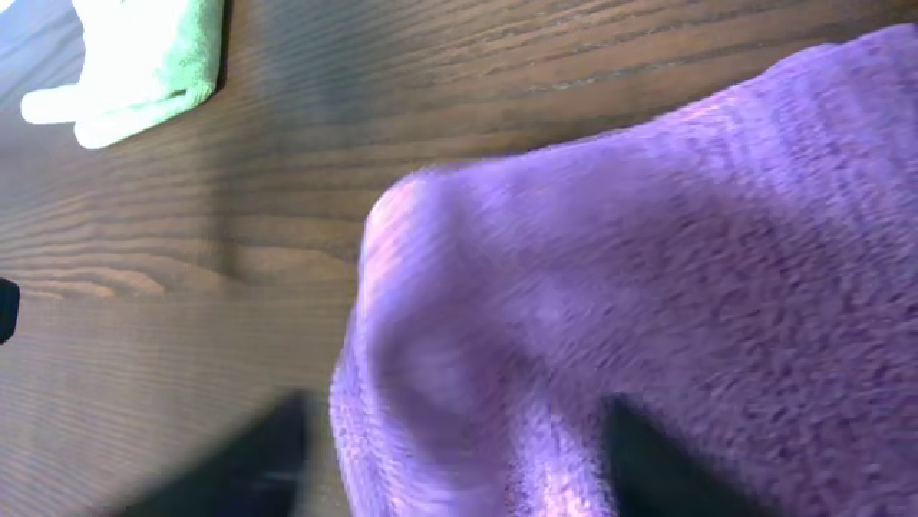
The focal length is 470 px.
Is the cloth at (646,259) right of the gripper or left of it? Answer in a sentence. The side of the gripper that the cloth at (646,259) is on is the right.
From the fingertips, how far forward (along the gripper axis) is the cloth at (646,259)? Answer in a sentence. To be level with the cloth at (646,259), the gripper must still advance 0.05 m.
